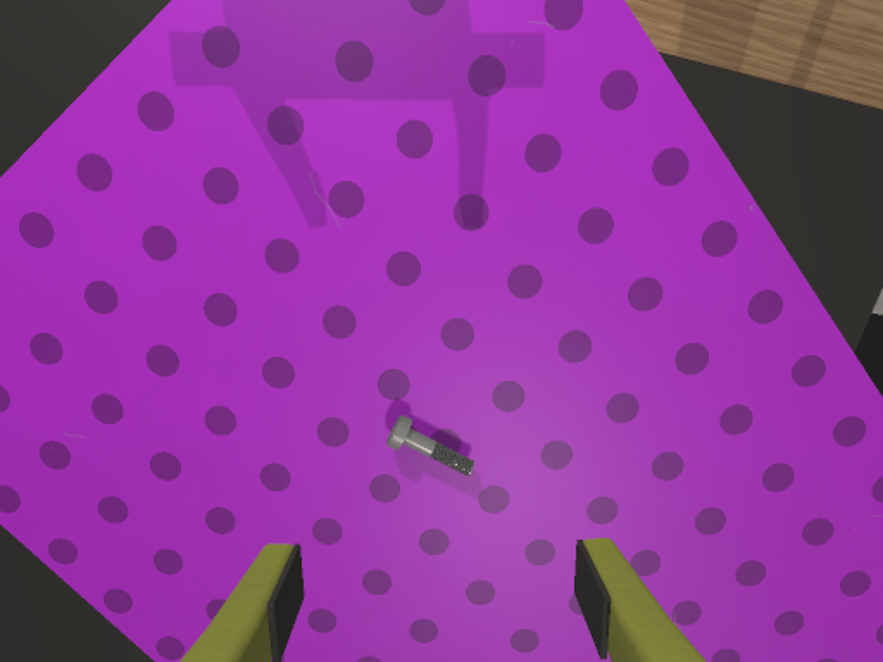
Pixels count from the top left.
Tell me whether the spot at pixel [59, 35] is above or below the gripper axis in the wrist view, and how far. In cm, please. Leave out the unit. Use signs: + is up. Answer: 14.6
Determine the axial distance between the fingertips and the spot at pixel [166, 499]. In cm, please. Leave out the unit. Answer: 12.4
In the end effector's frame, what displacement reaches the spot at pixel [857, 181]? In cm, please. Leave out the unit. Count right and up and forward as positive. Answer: (17.7, 8.9, 11.5)
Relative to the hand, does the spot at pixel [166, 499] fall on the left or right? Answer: left
